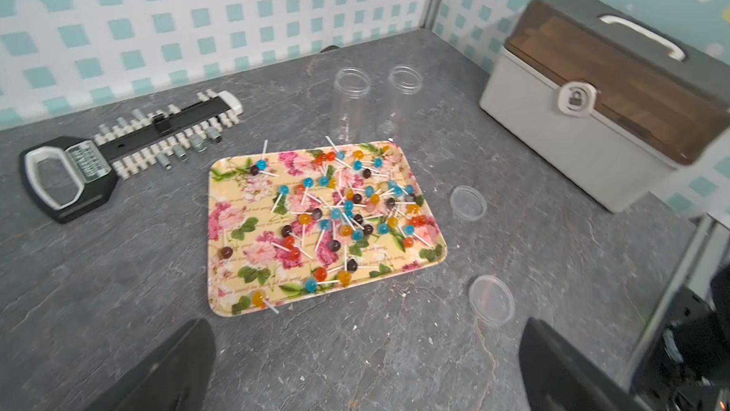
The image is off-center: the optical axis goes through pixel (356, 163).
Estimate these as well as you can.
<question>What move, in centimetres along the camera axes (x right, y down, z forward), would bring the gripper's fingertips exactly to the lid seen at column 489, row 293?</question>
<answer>(16.6, 11.4, 32.1)</answer>
